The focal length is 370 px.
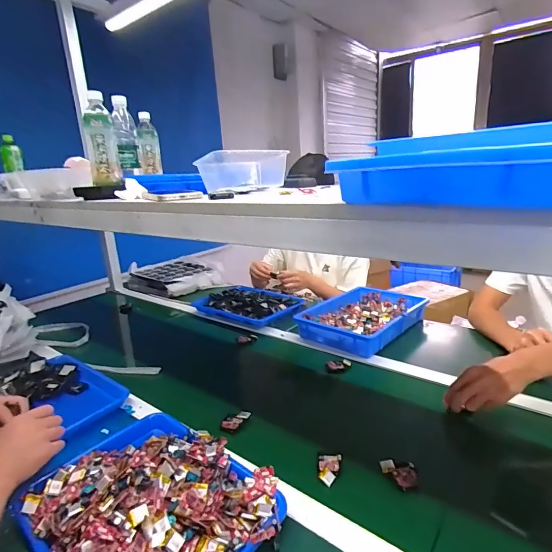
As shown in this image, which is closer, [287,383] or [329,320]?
[329,320]

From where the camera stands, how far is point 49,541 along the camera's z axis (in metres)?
0.458

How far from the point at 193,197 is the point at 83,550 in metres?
0.483

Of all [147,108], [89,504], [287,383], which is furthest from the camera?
[147,108]

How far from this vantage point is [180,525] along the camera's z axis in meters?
0.449

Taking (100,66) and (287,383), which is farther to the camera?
(100,66)

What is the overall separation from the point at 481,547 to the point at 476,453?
0.845ft

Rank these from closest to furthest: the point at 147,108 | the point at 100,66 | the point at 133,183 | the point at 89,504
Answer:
the point at 89,504
the point at 133,183
the point at 100,66
the point at 147,108

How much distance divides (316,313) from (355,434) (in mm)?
433

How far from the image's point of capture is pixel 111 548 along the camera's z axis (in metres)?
0.422

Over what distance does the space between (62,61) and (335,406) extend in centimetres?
146.2

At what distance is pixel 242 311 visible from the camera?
116.0 centimetres

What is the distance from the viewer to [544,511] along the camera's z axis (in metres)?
1.006

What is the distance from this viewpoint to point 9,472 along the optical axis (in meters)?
0.494

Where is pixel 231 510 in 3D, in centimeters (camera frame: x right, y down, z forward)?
(-5.7, 29.9, 47.5)

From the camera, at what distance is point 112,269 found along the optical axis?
1.482 m

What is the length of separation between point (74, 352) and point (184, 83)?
4.255 ft

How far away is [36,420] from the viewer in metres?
0.561

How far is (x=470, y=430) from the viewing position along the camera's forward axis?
2.301ft

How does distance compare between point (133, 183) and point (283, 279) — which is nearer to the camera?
point (133, 183)

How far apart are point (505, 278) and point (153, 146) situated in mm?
1019

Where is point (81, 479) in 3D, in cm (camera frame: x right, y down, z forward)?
(-27.7, 29.0, 53.1)

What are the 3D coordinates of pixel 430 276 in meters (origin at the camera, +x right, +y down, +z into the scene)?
(1.123, 0.002, 2.702)
